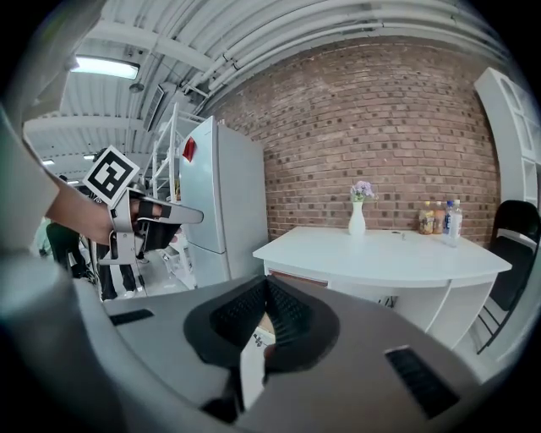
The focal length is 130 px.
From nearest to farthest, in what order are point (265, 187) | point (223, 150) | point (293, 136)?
point (223, 150) → point (293, 136) → point (265, 187)

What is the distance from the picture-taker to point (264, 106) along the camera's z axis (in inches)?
42.61

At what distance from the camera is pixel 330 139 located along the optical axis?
32.76 inches

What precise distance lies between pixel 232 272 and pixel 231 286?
828mm

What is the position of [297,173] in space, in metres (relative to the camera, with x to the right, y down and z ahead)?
(0.241, -0.336, 1.019)

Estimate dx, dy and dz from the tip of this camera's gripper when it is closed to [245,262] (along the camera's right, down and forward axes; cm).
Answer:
(-16.9, 31.2, 81.6)

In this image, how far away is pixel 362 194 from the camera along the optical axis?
0.630 metres

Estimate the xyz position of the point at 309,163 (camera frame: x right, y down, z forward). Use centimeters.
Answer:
(32.5, -40.3, 95.2)

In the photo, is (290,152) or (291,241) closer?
(291,241)

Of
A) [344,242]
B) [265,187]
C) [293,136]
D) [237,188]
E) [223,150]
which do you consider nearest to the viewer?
[344,242]

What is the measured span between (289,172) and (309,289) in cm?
107.3

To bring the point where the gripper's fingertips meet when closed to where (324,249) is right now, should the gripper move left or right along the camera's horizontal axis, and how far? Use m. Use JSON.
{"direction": "right", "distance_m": 0.273}

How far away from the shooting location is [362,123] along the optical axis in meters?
0.683

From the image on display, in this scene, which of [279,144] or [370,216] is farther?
[279,144]

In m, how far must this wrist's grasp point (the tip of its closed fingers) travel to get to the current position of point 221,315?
0.055

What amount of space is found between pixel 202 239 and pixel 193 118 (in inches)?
49.88

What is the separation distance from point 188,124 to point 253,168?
3.139 ft

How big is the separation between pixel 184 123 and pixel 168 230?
147.3 centimetres

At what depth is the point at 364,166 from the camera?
2.427 feet

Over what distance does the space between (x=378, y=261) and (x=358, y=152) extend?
74.8 cm

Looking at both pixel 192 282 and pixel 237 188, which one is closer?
pixel 237 188

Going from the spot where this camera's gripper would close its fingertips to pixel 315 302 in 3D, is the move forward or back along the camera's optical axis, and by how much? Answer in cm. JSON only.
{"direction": "back", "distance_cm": 4.6}

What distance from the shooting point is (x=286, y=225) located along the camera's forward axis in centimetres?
114.4

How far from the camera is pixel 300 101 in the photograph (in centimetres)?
88.8

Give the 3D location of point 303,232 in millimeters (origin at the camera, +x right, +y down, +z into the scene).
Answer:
(244, 131, 868)

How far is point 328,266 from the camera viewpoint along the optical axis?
0.420 meters

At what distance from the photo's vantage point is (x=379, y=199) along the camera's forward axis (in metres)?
0.716
